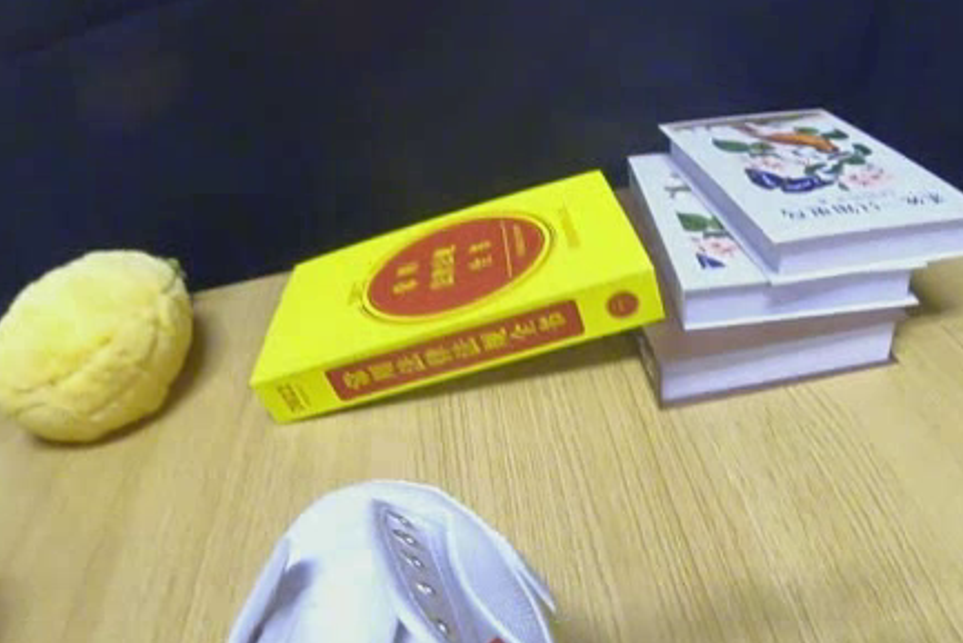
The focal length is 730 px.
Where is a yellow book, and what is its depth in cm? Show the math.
Location: (512, 279)
Endpoints: (262, 345), (640, 242)
Span in the image = √((640 - 262)² + (345 - 242)²) = 392 px
True span ≈ 26.2 cm
Depth = focal length · true span / span in the image = 730 · 26.2 / 392 = 48.8 cm
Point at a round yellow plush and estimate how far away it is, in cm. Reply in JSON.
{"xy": [87, 345], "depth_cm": 43.8}
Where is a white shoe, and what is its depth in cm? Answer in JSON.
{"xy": [443, 617], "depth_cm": 15.1}
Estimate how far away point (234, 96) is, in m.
0.612
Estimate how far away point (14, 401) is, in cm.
43.6
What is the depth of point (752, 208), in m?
0.427
